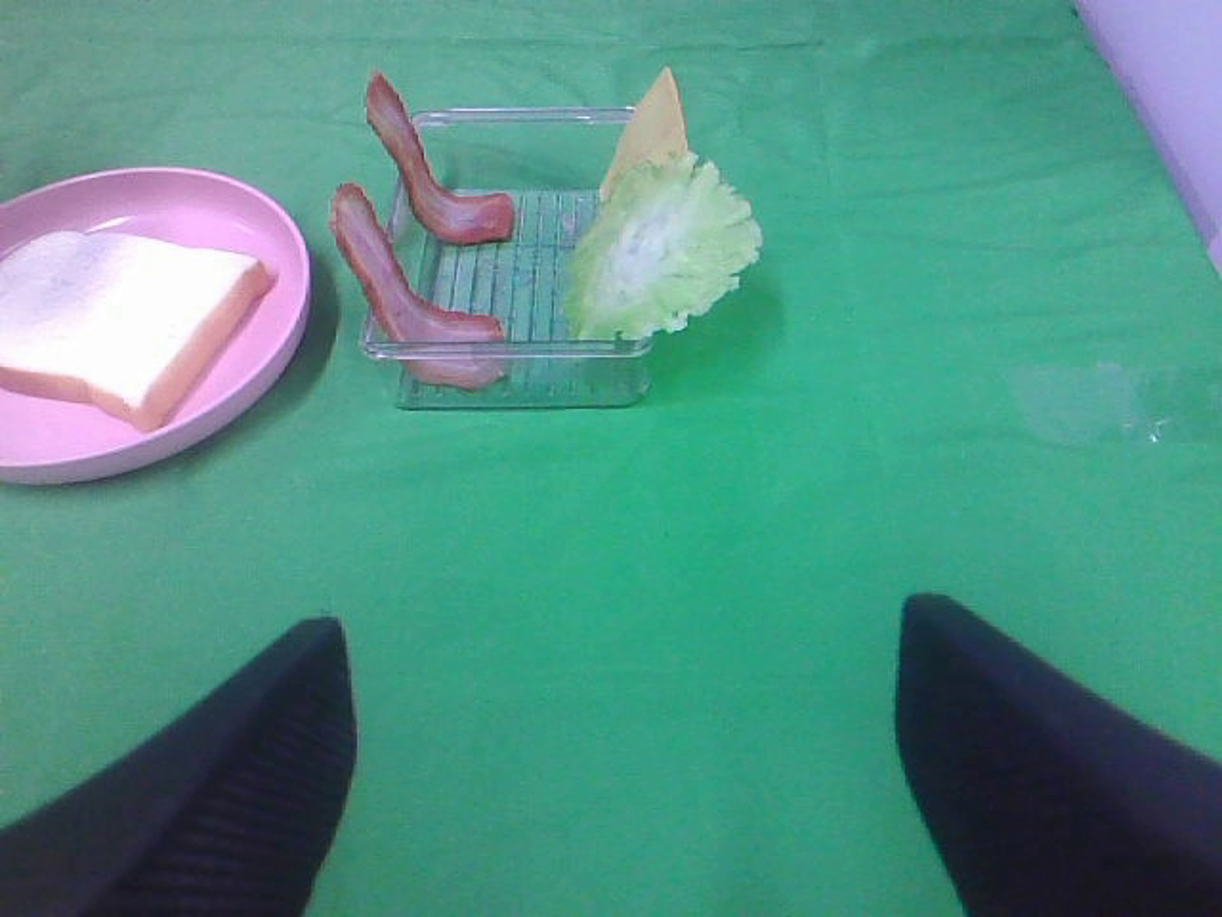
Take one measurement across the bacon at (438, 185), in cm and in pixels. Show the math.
Real size: about 9.5 cm
Endpoints: (366, 115), (495, 240)
Apparent size = sqrt((495 - 366)^2 + (240 - 115)^2) = 180 px
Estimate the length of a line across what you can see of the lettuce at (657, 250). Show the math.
Real size: about 10.0 cm
Endpoints: (571, 328), (728, 188)
Apparent size = sqrt((728 - 571)^2 + (328 - 188)^2) = 210 px
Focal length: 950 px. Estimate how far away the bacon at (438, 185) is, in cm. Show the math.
Distance from the camera = focal length * real size / apparent size = 950 * 9.5 / 180 = 50.1 cm
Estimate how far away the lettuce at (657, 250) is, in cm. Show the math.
Distance from the camera = focal length * real size / apparent size = 950 * 10.0 / 210 = 45.2 cm
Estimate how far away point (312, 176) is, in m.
0.58
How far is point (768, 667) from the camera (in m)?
0.37
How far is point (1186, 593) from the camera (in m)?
0.39
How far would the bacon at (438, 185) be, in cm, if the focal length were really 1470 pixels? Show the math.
Distance from the camera = focal length * real size / apparent size = 1470 * 9.5 / 180 = 77.6 cm
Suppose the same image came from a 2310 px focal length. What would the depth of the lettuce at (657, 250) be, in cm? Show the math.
Distance from the camera = focal length * real size / apparent size = 2310 * 10.0 / 210 = 110.0 cm
